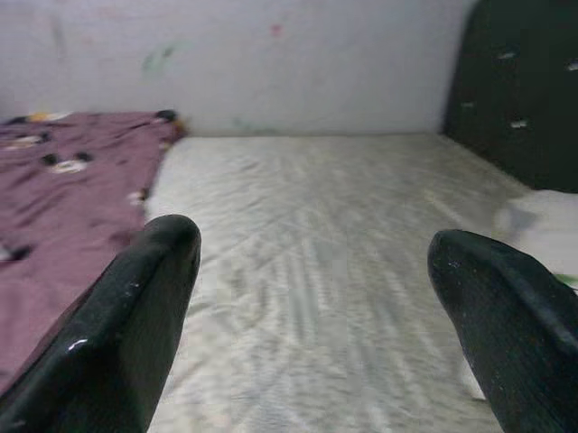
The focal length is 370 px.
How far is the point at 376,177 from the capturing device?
3.645 feet

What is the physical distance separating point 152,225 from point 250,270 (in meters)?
0.64

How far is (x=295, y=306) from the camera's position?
0.64 metres

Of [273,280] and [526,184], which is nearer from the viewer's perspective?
[273,280]

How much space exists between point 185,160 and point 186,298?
1.15m

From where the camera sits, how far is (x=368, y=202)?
97.3 centimetres

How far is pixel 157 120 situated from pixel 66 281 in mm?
798

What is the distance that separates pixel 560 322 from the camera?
0.197 feet

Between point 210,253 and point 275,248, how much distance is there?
134mm

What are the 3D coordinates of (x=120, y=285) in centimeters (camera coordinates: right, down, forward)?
(-3.0, 1.2, 6.5)

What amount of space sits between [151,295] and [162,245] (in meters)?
0.01

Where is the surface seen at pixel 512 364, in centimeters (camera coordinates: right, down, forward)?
(4.3, 2.9, 7.0)

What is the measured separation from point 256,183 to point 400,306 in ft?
1.82

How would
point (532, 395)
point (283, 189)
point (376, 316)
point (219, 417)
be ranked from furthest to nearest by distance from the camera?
point (283, 189), point (376, 316), point (219, 417), point (532, 395)

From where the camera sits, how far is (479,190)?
1.06 meters

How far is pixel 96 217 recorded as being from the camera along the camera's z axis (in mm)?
815

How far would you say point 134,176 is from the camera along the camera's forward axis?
3.322 ft

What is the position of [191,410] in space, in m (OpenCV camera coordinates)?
(-0.127, 0.252, 0.472)

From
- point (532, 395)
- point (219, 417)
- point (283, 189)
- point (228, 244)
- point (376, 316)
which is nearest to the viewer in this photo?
point (532, 395)

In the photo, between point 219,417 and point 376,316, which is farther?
point 376,316

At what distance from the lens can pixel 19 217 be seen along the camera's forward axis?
823 millimetres

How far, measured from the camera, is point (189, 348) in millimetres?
556

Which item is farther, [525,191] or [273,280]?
[525,191]
